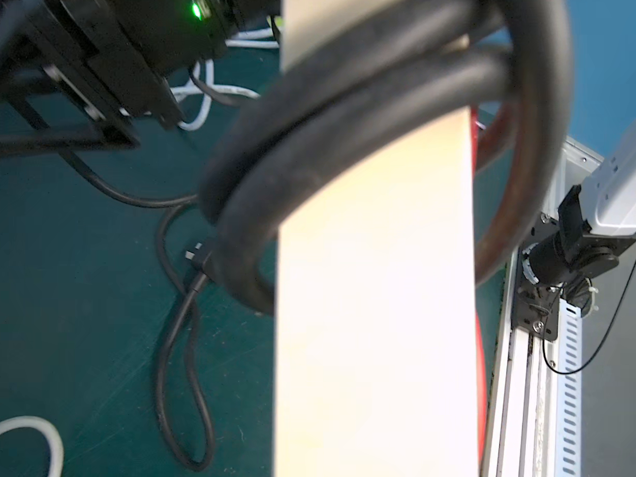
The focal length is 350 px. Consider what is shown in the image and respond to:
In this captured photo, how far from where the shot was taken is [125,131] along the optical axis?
7.80 inches

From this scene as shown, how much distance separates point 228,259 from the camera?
0.066m

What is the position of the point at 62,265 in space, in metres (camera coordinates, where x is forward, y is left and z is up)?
(0.364, 0.225, -0.025)

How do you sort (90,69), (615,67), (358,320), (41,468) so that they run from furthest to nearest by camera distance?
(615,67) > (41,468) > (90,69) > (358,320)

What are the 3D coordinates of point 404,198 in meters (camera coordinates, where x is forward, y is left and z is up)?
(0.055, -0.014, 0.006)

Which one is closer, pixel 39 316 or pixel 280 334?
pixel 280 334

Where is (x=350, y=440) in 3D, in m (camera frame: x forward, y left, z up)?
(0.052, -0.005, -0.029)

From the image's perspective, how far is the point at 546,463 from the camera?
1.158ft

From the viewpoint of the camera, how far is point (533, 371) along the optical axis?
1.308 ft

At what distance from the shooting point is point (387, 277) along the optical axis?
54 mm

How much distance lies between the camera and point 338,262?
56 millimetres

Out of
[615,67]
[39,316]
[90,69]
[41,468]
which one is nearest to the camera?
[90,69]

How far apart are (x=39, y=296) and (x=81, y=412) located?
0.103 metres

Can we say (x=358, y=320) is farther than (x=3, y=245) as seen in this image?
No

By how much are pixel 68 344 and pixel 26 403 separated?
0.047m

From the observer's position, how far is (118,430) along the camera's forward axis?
315mm

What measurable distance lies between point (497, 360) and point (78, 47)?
1.481ft

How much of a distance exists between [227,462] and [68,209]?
0.270 meters

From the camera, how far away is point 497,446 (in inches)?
13.94

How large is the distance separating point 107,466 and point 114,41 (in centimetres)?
29.5

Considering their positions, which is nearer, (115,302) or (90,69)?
(90,69)

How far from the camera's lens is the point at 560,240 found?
1.351 ft

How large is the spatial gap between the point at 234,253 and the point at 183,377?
12.49 inches
